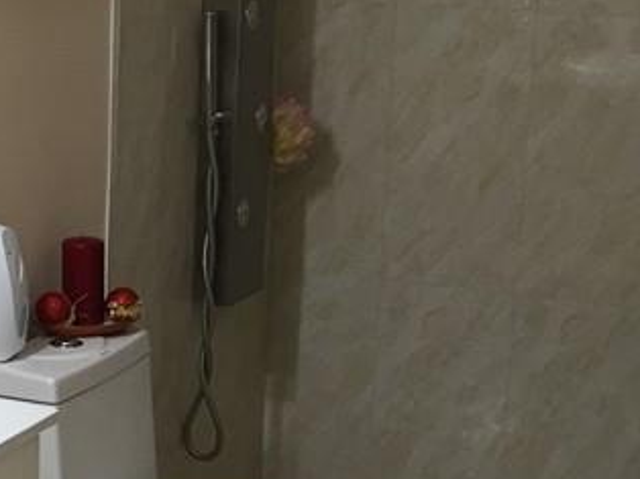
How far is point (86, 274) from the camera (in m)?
2.93
